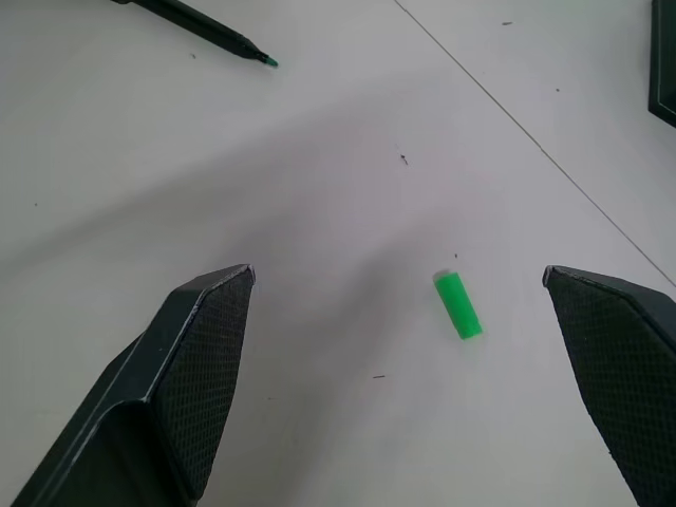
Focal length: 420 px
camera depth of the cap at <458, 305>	8.1 in
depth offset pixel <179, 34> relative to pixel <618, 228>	-2.3 in
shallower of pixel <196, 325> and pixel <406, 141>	Pixel <196, 325>
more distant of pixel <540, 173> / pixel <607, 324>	Pixel <540, 173>
